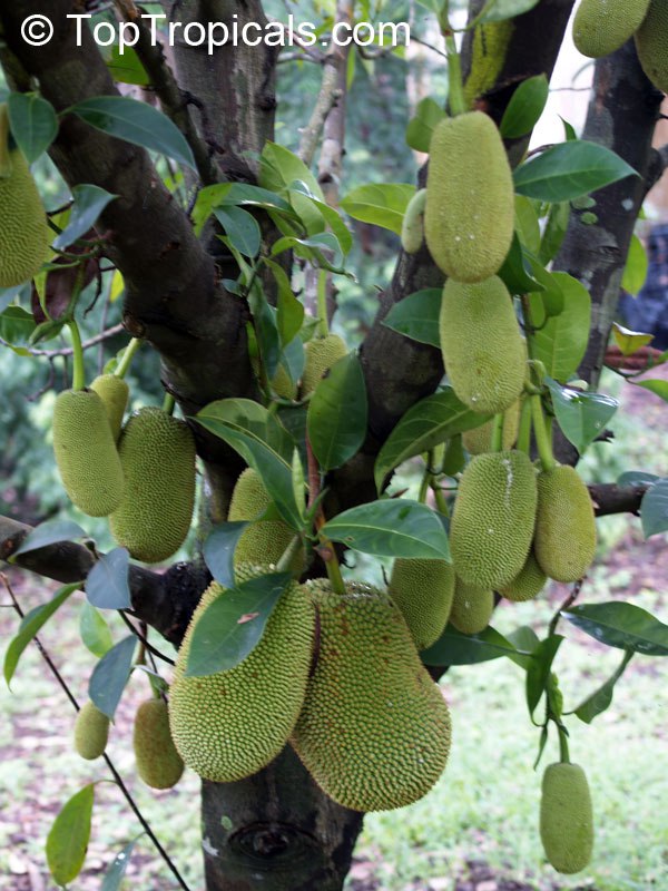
[request] Can you measure the green leaf at (391, 530) to the spot at pixel (212, 329)?
[reply] 0.4 meters
[request] At what distance from the camera does the spot at pixel (70, 450) appear?
1. 1.7 meters
2. 3.5 meters
3. 7.1 meters
[reply] 1
[request] More than 3 meters between the camera and the jackfruit at (369, 704)?
1. Yes
2. No
[reply] 2
[request] Of the spot at pixel (544, 43) and the spot at pixel (212, 329), is the latter farther from the camera?
1. Yes
2. No
[reply] 1
[request] How distant is the jackfruit at (369, 704) from the spot at pixel (544, 43)?
1. 0.4 meters
2. 0.7 meters
3. 1.2 meters
4. 1.9 meters
[reply] 2
[request] From the camera, how far is the green leaf at (391, 530)?
1. 6.2 meters
2. 3.1 meters
3. 1.5 meters
4. 0.7 meters
[reply] 3
